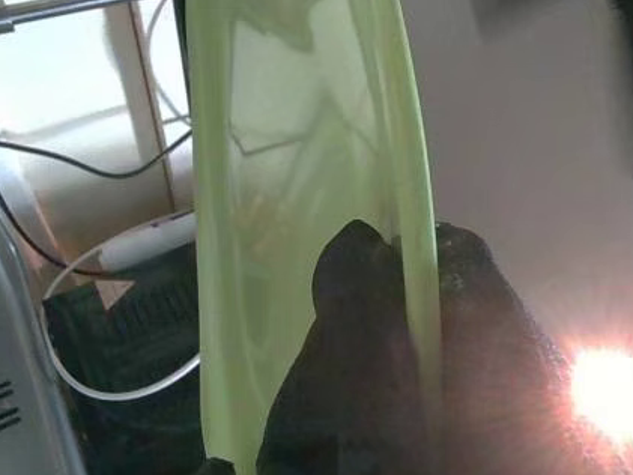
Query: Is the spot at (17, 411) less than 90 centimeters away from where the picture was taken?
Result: yep
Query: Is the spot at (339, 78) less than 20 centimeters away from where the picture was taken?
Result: yep
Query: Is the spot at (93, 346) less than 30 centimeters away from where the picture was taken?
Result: nope
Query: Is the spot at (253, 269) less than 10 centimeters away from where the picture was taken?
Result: nope
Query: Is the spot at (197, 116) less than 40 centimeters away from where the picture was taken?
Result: yep
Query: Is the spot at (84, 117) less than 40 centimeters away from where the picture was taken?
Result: nope
